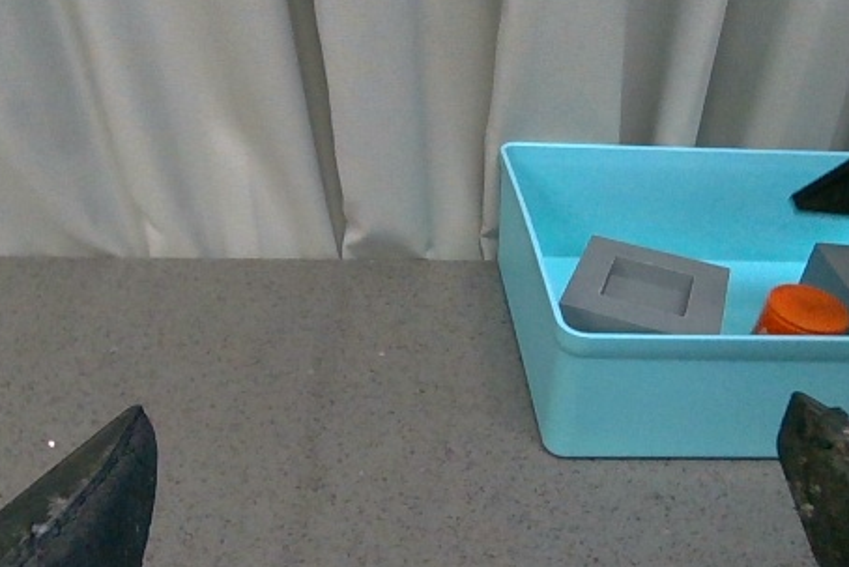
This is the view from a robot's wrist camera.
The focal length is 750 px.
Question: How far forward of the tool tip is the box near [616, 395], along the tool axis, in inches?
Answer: 9.6

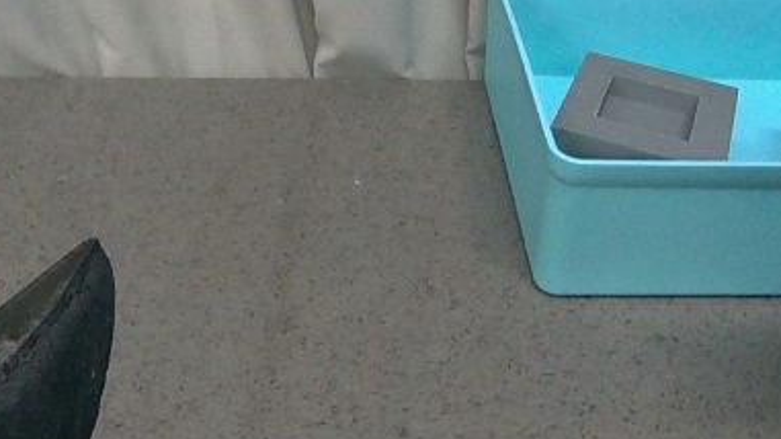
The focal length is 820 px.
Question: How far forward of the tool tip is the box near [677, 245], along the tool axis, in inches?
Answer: 9.8

